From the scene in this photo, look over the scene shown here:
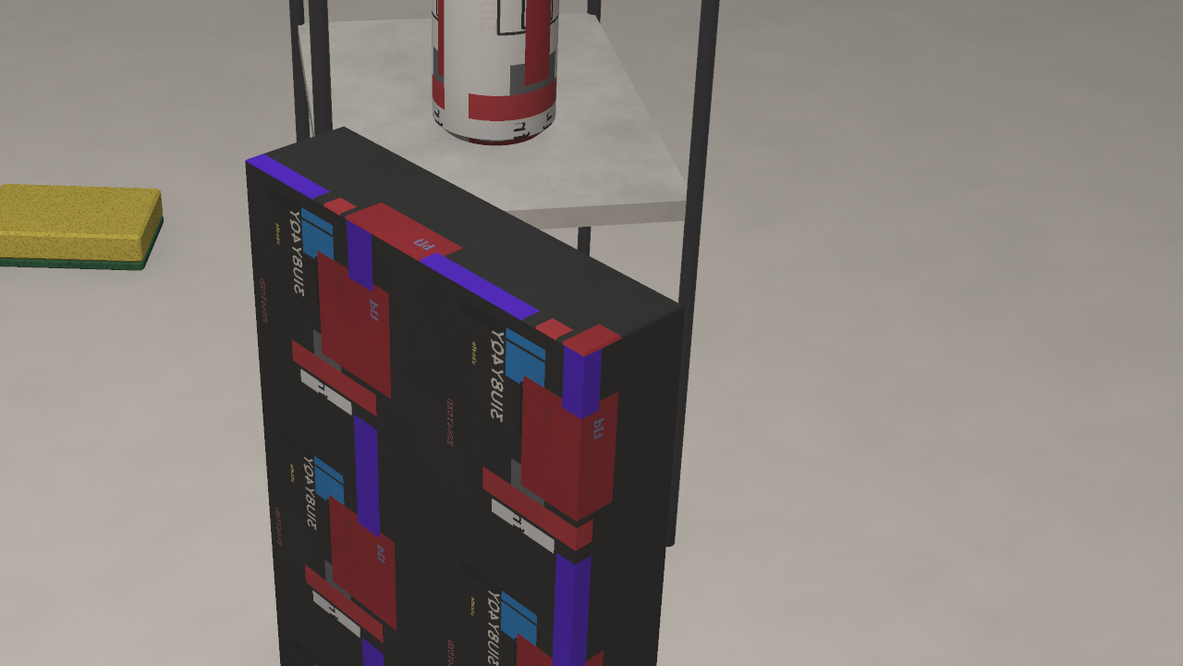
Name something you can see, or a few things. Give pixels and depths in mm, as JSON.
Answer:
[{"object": "sponge", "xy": [79, 227], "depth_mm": 1171}]

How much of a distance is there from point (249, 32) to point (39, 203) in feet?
1.290

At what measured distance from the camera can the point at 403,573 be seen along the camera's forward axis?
0.731m

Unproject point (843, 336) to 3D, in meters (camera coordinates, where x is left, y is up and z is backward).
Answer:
(-0.165, -0.002, -1.143)

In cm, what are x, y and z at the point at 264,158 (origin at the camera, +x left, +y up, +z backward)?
(13.2, 7.0, -70.7)

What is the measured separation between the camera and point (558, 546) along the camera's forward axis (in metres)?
0.642

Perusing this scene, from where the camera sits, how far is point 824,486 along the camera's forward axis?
1.002 meters

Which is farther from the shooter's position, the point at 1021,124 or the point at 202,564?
the point at 1021,124

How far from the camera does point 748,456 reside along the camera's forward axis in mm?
1023

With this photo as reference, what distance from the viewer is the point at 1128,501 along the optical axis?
1000 millimetres

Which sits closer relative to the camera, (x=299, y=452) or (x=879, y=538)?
(x=299, y=452)

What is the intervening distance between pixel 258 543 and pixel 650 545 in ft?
1.101

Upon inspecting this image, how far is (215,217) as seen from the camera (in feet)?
4.089

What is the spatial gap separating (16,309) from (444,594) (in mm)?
534

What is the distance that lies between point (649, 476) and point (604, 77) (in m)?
0.370

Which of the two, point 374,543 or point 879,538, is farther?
point 879,538

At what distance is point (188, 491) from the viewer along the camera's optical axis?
0.973m

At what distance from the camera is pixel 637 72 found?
150.0 cm
